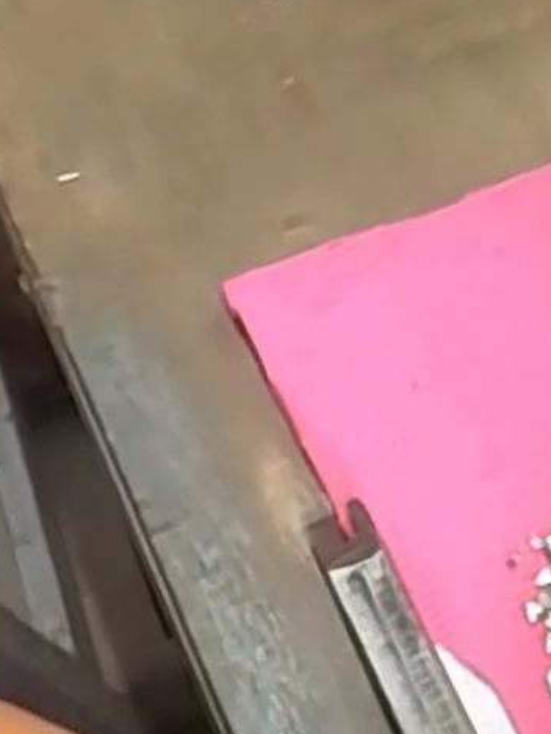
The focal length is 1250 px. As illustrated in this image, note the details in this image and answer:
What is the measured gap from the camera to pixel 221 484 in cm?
42.3

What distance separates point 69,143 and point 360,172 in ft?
0.367

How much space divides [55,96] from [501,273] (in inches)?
7.37

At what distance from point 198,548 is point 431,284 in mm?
124

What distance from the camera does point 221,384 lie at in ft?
1.449

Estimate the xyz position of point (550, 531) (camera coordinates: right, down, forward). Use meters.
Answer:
(0.089, 0.053, 0.399)

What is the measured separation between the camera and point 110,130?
0.490 m

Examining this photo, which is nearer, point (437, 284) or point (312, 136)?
point (437, 284)

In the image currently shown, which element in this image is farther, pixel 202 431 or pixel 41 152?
pixel 41 152

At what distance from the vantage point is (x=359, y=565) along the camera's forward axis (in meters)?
0.392

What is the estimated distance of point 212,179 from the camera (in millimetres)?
482

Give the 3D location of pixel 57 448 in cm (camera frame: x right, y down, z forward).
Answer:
(-19.2, 7.2, 111.8)

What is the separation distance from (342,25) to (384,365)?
168 millimetres

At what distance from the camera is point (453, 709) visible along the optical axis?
0.363 metres

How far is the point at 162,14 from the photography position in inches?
20.43

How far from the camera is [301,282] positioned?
1.449 feet

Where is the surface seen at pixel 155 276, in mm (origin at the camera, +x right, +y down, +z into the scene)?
(-44, -33, 465)

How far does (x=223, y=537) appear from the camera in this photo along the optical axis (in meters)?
0.414

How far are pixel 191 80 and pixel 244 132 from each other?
3.2cm

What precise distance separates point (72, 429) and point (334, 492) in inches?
30.16
